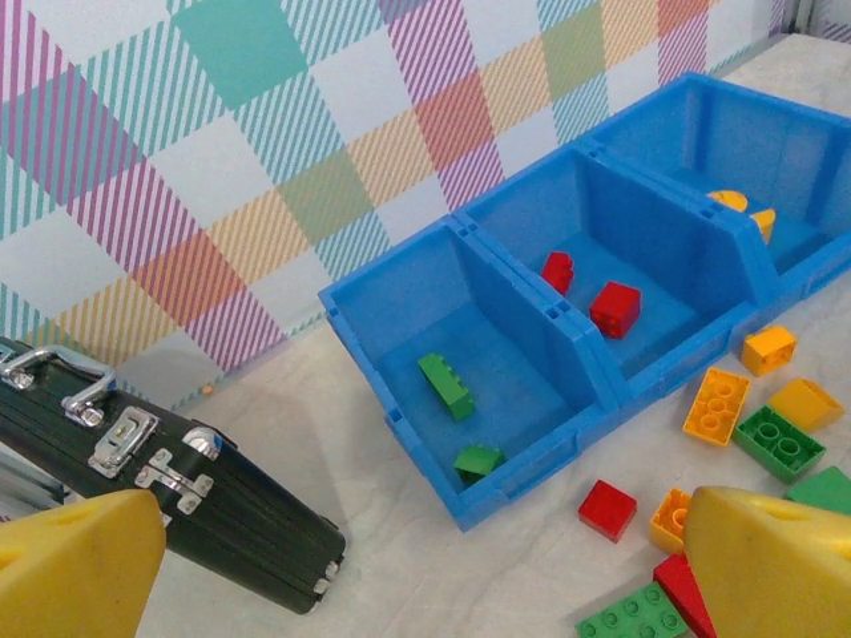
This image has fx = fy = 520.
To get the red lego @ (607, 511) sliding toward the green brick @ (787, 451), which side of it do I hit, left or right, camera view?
left
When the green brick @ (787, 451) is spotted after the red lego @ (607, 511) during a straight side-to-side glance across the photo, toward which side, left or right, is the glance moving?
right
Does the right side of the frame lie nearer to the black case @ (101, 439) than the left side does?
no
